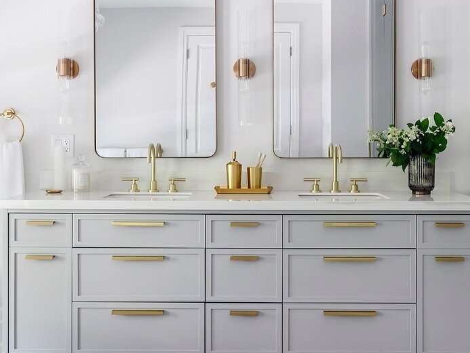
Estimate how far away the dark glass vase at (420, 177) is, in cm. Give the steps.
Edges: (420, 155), (420, 196)
Physical size ≈ 20.1 cm
Size in the image = 196 - 155 = 41 px
Focal length ≈ 630 px
Distance from the camera = focal length * physical size / size in the image = 630 * 20.1 / 41 = 308.9 cm
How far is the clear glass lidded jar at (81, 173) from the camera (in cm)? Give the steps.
Edges: (80, 154), (80, 192)
Physical size ≈ 19.5 cm
Size in the image = 192 - 154 = 38 px
Distance from the camera = focal length * physical size / size in the image = 630 * 19.5 / 38 = 323.3 cm
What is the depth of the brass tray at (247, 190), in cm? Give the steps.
Edges: (214, 190), (272, 190)
Physical size ≈ 29.6 cm
Size in the image = 272 - 214 = 58 px
Distance from the camera = focal length * physical size / size in the image = 630 * 29.6 / 58 = 321.5 cm
